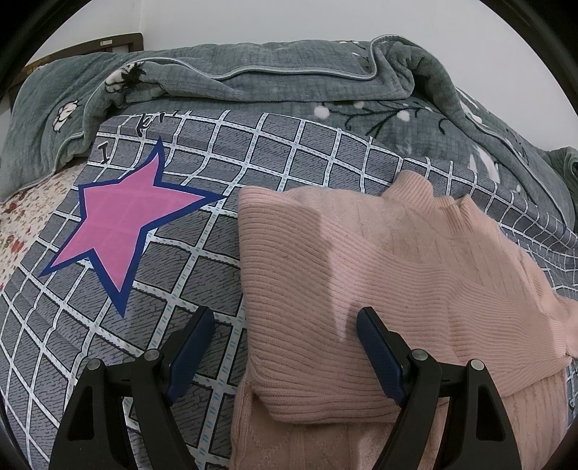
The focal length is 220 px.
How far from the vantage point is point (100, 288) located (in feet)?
0.355

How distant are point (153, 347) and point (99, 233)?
11.8 centimetres

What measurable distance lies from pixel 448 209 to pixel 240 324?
0.803ft

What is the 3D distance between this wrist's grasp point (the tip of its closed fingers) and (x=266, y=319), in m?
0.036

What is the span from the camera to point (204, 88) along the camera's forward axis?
210 mm

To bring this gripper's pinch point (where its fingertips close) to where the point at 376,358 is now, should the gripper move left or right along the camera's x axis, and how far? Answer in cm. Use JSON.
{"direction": "right", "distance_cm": 3.8}

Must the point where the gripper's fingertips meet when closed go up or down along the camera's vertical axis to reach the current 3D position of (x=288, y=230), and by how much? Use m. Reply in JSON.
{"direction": "up", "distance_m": 0.046}

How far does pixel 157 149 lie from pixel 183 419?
245 millimetres

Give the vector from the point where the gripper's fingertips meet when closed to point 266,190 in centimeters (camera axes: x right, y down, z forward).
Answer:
(-1.2, -7.4, 1.0)

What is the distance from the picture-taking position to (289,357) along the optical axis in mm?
89

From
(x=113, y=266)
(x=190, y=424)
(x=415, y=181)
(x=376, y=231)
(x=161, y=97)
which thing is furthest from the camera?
(x=161, y=97)

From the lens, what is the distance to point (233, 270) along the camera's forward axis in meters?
0.136

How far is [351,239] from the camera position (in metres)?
0.140

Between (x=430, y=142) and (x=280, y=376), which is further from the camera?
(x=430, y=142)

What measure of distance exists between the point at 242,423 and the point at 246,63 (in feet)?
1.177

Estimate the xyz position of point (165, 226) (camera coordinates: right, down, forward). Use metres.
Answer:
(-0.091, -0.019, 0.150)

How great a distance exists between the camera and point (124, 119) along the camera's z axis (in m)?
0.186

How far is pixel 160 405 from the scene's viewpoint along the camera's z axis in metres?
0.048

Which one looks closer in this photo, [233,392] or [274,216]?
[233,392]

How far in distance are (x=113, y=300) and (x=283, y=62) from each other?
32.7cm

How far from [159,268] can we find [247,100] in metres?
0.223

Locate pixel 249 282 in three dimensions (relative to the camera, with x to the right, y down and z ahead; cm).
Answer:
(-1.8, 1.5, 10.6)

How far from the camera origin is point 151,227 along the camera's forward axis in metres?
0.147

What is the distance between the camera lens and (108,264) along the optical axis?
0.400ft

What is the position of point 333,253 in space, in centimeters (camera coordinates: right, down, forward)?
(2.8, 0.1, 12.9)

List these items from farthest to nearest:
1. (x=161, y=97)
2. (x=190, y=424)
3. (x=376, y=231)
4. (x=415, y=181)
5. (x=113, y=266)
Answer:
(x=161, y=97) > (x=415, y=181) > (x=376, y=231) > (x=113, y=266) > (x=190, y=424)
